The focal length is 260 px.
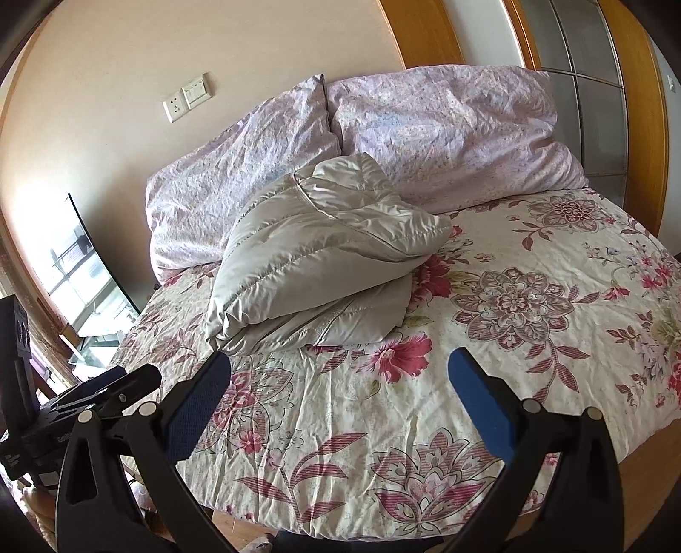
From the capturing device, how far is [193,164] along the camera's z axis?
0.58 meters

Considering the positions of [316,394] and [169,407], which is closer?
[169,407]

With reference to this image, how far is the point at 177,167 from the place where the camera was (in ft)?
1.98

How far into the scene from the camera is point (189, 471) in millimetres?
193

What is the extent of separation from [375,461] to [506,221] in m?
0.42

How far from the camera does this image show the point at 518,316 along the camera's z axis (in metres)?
0.24

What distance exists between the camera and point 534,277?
0.892 feet

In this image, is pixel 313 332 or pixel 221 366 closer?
pixel 221 366

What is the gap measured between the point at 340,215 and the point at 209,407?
256 millimetres

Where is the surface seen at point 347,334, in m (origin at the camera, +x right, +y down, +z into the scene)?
(0.008, 0.061, 0.271)

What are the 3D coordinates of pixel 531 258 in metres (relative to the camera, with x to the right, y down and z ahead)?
(0.272, -0.025, 0.299)

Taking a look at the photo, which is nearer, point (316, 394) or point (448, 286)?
point (316, 394)

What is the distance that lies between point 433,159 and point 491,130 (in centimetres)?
14.3

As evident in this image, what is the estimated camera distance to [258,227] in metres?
0.33

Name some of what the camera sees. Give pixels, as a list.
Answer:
- glass side table [100,353]

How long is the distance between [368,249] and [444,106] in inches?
15.34

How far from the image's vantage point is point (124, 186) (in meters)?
0.71

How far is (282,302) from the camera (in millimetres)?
253
